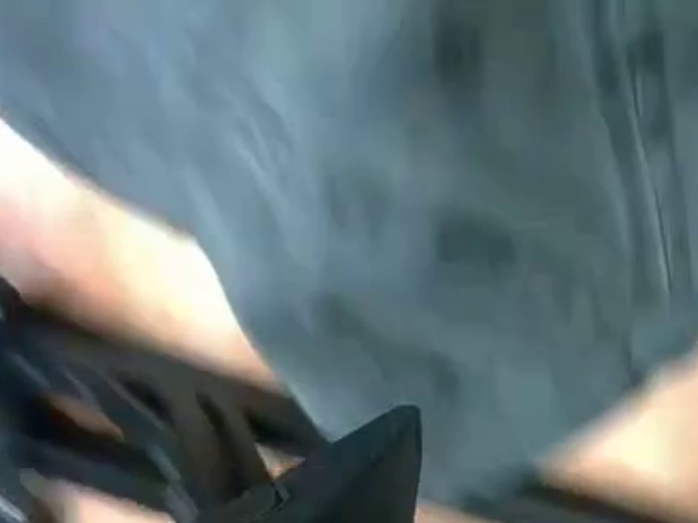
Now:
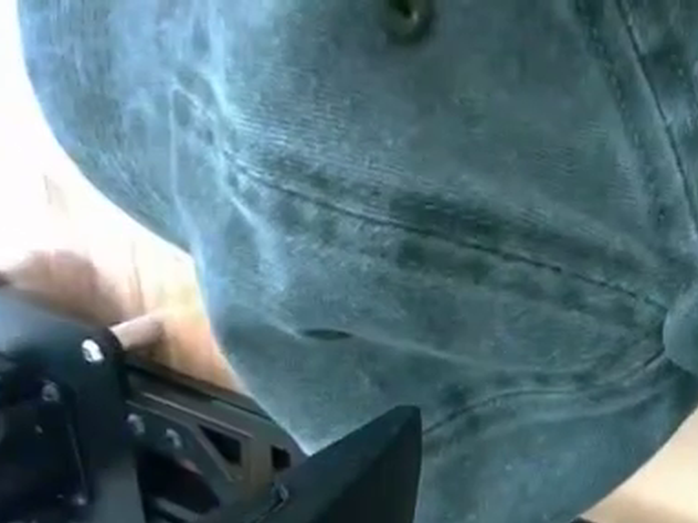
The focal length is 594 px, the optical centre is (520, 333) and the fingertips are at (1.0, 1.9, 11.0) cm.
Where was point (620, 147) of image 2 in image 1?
[611, 177]
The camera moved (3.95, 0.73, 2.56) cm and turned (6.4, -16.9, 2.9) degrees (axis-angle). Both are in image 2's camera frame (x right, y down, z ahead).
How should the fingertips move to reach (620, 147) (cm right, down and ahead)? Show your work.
In image 1: (611, 177)
Lens distortion: small
Corrected for the turn = (611, 177) rotated by (-6.4, 16.9, -2.9) degrees = (793, 226)
Parallax in x = 793 - 620 = 173 px
Pixels from centre = 793 - 520 = 273 px
Depth = (focal length * move right - pixels from centre * move ahead) / parallax = (594 * 3.95 - 273 * 2.56) / 173 = (2346.3 - 698.88) / 173 = 1647.42 / 173 = 9.5 cm
Right of the camera = (x - centre x) * depth / focal length = (620 - 520) * 9.5 / 594 = 1.6 cm
Down from the camera = (y - centre y) * depth / focal length = (147 - 333) * 9.5 / 594 = -3.0 cm
From the fingertips = (right, down, depth) - fingertips = (1.6, -3.0, 9.5) - (1.0, 1.9, 11.0) = (0.6, -4.9, -1.5) cm
If I closed now, would that point be between the fingertips? no
